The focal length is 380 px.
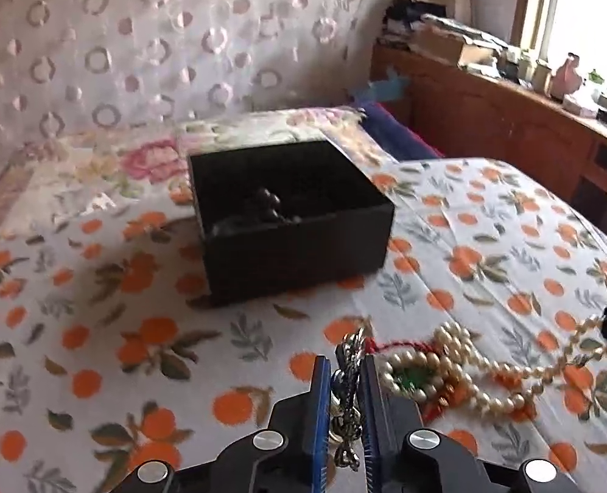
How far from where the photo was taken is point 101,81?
5.464 feet

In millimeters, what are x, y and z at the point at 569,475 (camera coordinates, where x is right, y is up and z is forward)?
(145, -126, 139)

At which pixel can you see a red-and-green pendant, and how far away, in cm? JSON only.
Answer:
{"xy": [416, 378], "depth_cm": 19.4}

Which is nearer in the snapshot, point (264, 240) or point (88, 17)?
point (264, 240)

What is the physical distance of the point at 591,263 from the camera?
29.7 cm

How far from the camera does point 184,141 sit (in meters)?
1.177

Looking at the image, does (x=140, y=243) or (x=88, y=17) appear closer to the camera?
(x=140, y=243)

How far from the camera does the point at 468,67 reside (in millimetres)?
1527

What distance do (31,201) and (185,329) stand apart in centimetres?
91.4

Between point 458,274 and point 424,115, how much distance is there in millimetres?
1805

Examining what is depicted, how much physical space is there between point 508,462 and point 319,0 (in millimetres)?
2254

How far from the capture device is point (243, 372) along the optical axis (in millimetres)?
204

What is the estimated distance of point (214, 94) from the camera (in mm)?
1969

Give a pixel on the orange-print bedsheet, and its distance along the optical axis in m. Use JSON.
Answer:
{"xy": [103, 347], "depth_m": 0.211}

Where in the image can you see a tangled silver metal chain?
(346,408)

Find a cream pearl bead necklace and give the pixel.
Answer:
(474, 366)

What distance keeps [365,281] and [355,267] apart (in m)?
0.014

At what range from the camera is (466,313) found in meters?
0.243

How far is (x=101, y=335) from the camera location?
8.62 inches

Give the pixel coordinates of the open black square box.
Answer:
(291,220)

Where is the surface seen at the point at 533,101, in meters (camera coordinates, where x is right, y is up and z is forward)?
(0.890, 0.599, 1.206)

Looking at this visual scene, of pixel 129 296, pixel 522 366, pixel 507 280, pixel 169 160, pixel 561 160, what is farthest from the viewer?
pixel 561 160
